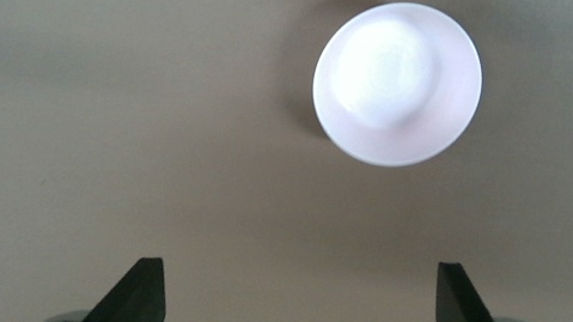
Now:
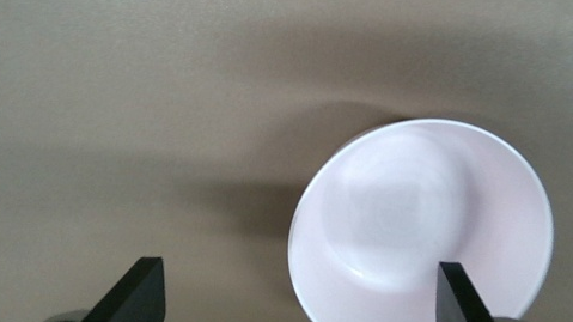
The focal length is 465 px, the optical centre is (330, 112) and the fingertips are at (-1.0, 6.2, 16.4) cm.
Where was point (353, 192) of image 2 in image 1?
[356, 56]
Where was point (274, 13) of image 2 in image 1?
out of view
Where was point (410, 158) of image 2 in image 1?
[397, 36]
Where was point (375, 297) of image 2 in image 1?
[367, 128]
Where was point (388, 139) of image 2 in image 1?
[382, 20]
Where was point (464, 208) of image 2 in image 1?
[430, 75]
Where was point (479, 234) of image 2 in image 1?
[437, 93]
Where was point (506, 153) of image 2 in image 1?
[458, 34]
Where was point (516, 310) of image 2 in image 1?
[451, 139]
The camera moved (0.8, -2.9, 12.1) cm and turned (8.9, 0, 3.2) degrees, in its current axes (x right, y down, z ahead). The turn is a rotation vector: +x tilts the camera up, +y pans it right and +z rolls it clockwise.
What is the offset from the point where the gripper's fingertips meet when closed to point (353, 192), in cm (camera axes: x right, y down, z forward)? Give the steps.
Match in image 1: (356, 56)
Lens distortion: small
Corrected for the turn = (356, 56) rotated by (-8.9, 0, -3.2) degrees = (355, 127)
Shift in y = 127 - 192 = -65 px
Pixels from centre = 127 - 112 = 15 px
Depth = (focal length × move down - pixels from centre × move ahead) / shift = (465 × (-2.9) - 15 × 12.1) / (-65) = (-1348.5 - 181.5) / (-65) = -1530 / (-65) = 23.5 cm
Right of the camera = (x - centre x) × depth / focal length = (353 - 330) × 23.5 / 465 = 1.2 cm
Down from the camera = (y - centre y) × depth / focal length = (192 - 112) × 23.5 / 465 = 4.0 cm
From the fingertips = (right, down, depth) - fingertips = (1.2, 4.0, 23.5) - (-1.0, 6.2, 16.4) = (2.2, -2.2, 7.1) cm
If I closed now, would that point be between the fingertips? no
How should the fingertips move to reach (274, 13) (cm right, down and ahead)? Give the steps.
Match in image 1: out of view, so can't triangulate
Depth by eye ≈ 22.5 cm
Right of the camera = (x - centre x) × depth / focal length = (274 - 330) × 22.5 / 465 = -2.7 cm
Down from the camera = (y - centre y) × depth / focal length = (13 - 112) × 22.5 / 465 = -4.8 cm
From the fingertips = (right, down, depth) - fingertips = (-2.7, -4.8, 22.5) - (-1.0, 6.2, 16.4) = (-1.7, -11.0, 6.1) cm
If I closed now, would that point be between the fingertips? no
